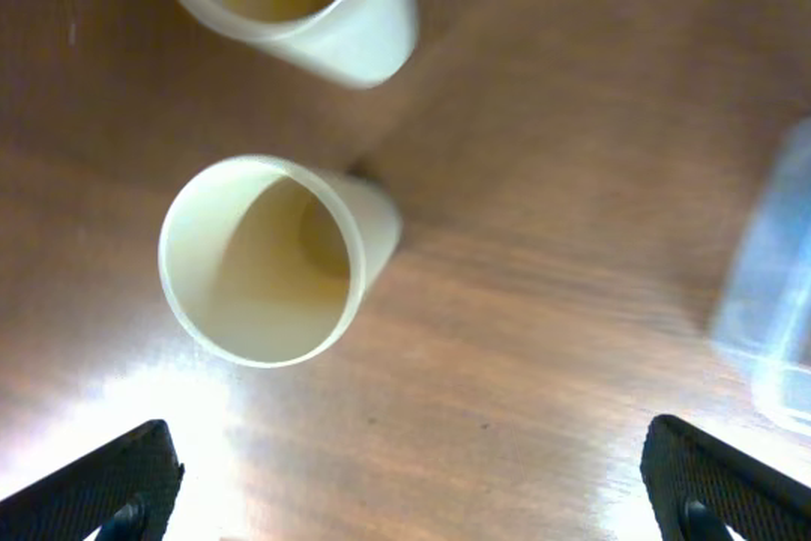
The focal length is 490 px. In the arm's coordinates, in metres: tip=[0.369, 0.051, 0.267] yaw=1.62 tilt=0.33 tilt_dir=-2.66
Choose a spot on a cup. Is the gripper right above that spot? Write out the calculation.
Cup: at (283, 230)
Going straight down, the gripper lands at: (467, 259)
Error right in the picture: about -0.129 m
Error up in the picture: about 0.021 m
Picture right, in the arm's axes = (cos(yaw), sin(yaw)) = (cos(1.62), sin(1.62)) = (-0.049, 0.999)
Picture up, in the arm's axes = (-sin(yaw), cos(yaw)) = (-0.999, -0.049)
Move = error right * picture right + error up * picture up = -0.129 * (-0.049, 0.999) + 0.021 * (-0.999, -0.049) = (-0.015, -0.130) m
Goal = tip + move = (0.369, 0.051) + (-0.015, -0.130) = (0.354, -0.079) m
Distance to move = sqrt((-0.015)^2 + (-0.130)^2) = 0.131 m
Lined up (within 0.02 m)? 0.131 >= 0.02, so no
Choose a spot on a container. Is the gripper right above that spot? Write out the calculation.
Container: at (802, 328)
Going straight down, the gripper lands at: (467, 259)
Error right in the picture: about 0.236 m
Error up in the picture: about -0.041 m
Picture right, in the arm's axes = (cos(yaw), sin(yaw)) = (cos(1.62), sin(1.62)) = (-0.049, 0.999)
Picture up, in the arm's axes = (-sin(yaw), cos(yaw)) = (-0.999, -0.049)
Move = error right * picture right + error up * picture up = 0.236 * (-0.049, 0.999) + (-0.041) * (-0.999, -0.049) = (0.029, 0.238) m
Goal = tip + move = (0.369, 0.051) + (0.029, 0.238) = (0.398, 0.289) m
Distance to move = sqrt(0.029^2 + 0.238^2) = 0.240 m
Lined up (within 0.02 m)? 0.240 >= 0.02, so no
